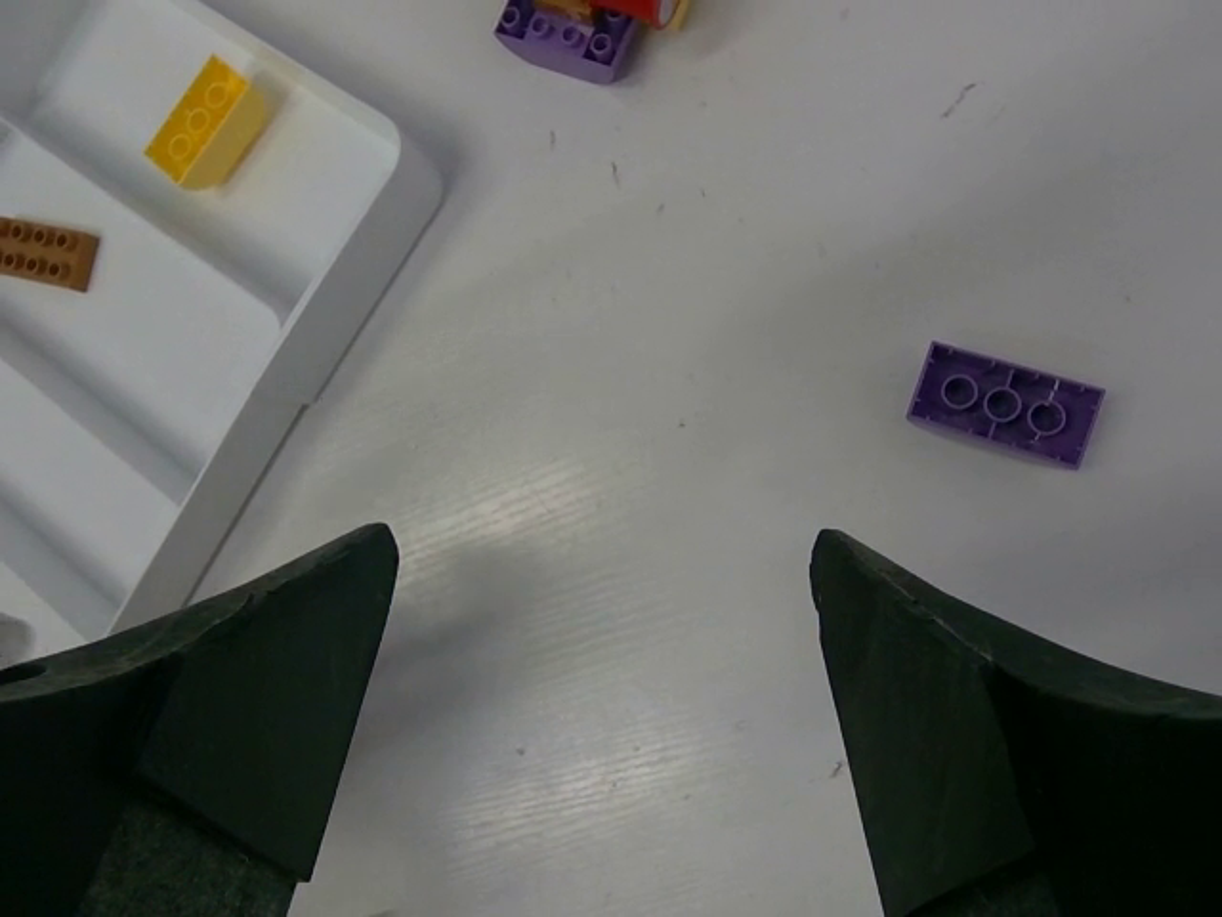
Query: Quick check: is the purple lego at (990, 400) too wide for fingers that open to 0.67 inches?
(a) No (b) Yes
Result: b
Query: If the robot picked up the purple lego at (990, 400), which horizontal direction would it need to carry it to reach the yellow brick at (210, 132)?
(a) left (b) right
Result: a
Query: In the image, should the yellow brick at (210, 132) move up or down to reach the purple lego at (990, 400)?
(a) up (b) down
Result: b
